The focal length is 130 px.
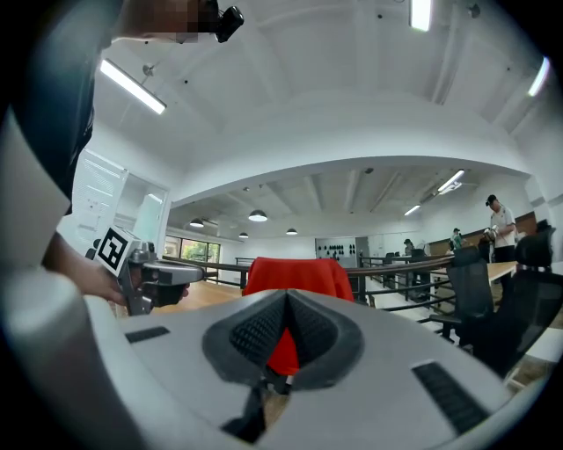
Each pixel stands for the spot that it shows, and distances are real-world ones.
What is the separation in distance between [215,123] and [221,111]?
13.11 inches

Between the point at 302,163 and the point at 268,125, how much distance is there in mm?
1250

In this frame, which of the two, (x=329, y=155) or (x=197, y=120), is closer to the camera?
(x=329, y=155)

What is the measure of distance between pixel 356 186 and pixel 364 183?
33.1 cm

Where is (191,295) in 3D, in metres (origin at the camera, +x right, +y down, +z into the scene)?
(-0.811, 0.620, 0.905)

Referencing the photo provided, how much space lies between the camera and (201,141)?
103.54 inches

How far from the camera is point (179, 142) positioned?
248.7 centimetres

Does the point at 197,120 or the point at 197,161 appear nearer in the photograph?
the point at 197,120

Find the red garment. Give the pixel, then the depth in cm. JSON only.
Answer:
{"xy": [294, 274], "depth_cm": 37.6}

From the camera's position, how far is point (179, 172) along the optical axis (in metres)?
2.564

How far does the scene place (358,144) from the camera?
1381mm

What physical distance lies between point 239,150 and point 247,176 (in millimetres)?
712

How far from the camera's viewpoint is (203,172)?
2323 mm

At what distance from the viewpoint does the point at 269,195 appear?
5536 mm

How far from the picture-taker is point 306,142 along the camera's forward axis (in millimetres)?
1647

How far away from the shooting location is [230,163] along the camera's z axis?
2.084m

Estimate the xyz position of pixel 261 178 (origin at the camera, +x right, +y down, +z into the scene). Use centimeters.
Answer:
(-35.2, -64.1, 182.7)

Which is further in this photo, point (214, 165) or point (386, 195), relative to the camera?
point (386, 195)
